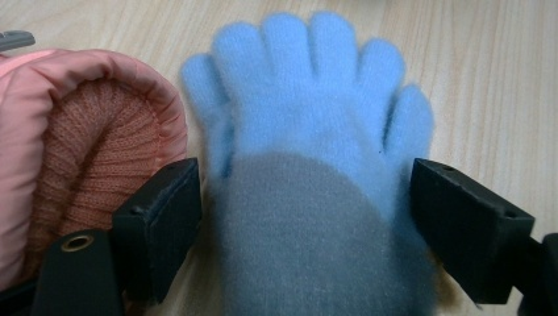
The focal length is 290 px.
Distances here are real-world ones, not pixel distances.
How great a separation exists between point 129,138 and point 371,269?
78mm

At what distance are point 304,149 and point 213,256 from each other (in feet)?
0.16

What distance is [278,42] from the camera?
0.314 feet

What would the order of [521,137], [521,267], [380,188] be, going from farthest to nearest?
[521,137] > [380,188] > [521,267]

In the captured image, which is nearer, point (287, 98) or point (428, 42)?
point (287, 98)

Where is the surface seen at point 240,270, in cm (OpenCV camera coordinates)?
(-1.0, 2.7, 7.0)

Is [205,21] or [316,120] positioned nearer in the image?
[316,120]

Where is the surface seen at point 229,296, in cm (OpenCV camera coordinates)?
(-1.2, 3.4, 7.0)

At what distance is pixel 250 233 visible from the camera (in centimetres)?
7.2

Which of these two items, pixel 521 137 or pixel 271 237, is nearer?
pixel 271 237

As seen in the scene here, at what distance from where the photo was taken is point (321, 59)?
9.6 centimetres

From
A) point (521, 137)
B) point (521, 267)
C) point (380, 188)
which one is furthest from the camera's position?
point (521, 137)

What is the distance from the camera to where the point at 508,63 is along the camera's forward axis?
0.436 feet

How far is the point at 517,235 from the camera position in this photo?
61 millimetres

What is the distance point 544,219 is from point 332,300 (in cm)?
10.2

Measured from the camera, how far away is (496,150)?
0.12 metres

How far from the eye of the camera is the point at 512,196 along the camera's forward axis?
0.371 ft

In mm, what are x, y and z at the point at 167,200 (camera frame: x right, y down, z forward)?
(-26, 10, 66)

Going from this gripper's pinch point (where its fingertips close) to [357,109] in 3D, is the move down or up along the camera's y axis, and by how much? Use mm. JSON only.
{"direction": "up", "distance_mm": 23}

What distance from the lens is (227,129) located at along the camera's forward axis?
9.1 centimetres

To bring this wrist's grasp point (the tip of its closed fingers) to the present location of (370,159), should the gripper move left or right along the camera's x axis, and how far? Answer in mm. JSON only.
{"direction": "right", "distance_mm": 18}

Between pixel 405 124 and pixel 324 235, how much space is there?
0.05 m

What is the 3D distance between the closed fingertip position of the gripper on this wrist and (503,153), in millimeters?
85

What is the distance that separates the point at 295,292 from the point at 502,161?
4.21 inches

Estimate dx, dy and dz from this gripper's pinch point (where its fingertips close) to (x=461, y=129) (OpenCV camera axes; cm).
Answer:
(6.8, -2.0, 0.7)

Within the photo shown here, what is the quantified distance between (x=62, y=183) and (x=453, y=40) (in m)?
0.16

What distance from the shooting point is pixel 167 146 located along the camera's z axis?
9.4 cm
